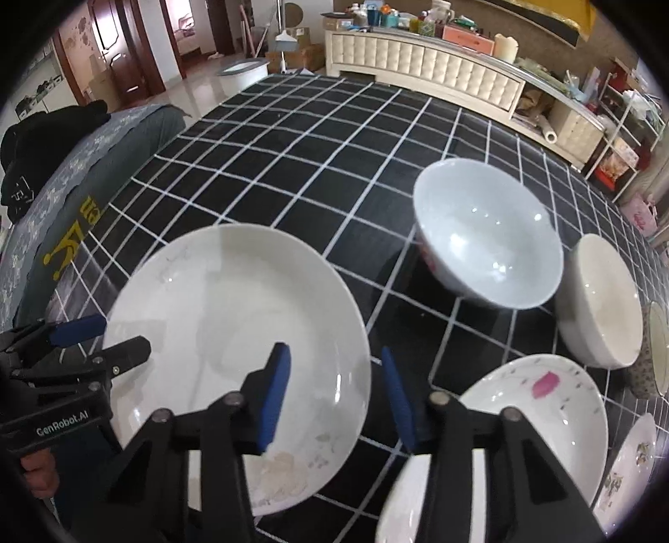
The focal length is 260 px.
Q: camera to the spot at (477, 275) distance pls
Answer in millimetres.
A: roughly 159 mm
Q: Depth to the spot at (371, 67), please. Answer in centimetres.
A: roughly 108.1 cm
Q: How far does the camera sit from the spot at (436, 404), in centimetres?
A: roughly 7.2 cm
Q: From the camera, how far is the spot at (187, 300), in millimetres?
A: roughly 153 mm
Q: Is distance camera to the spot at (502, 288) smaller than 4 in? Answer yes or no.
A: no
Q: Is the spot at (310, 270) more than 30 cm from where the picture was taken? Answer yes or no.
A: no
